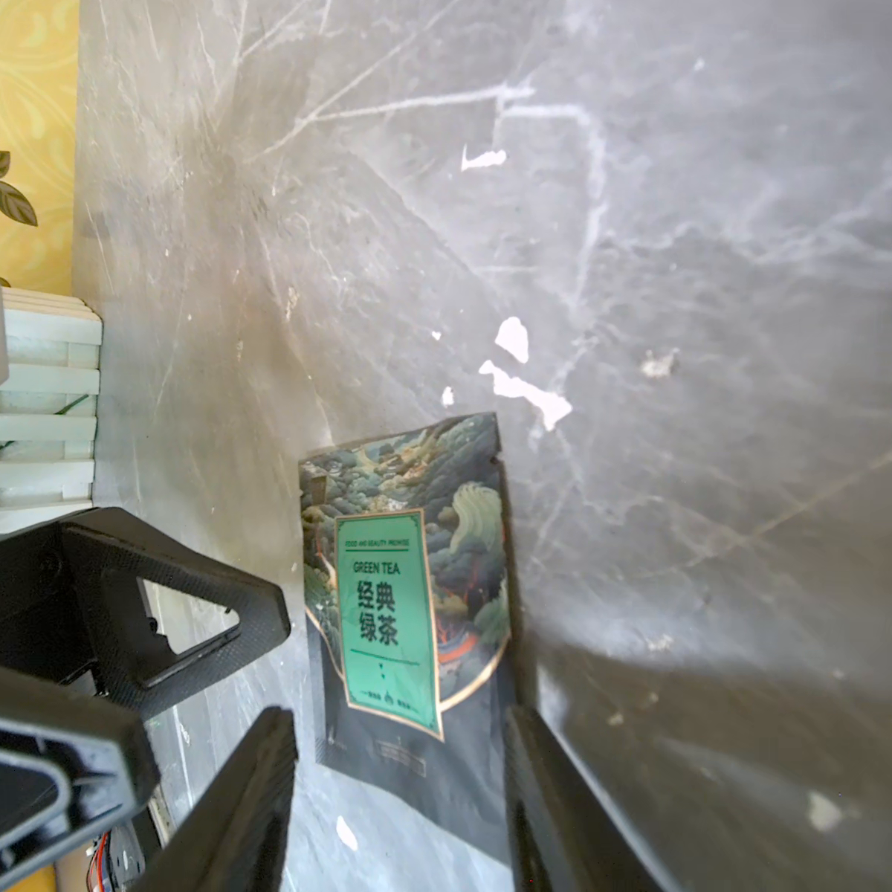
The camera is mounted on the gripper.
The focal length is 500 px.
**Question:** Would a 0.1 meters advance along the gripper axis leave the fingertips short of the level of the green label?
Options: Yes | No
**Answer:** No

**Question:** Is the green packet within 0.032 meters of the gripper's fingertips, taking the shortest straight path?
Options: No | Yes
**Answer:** No

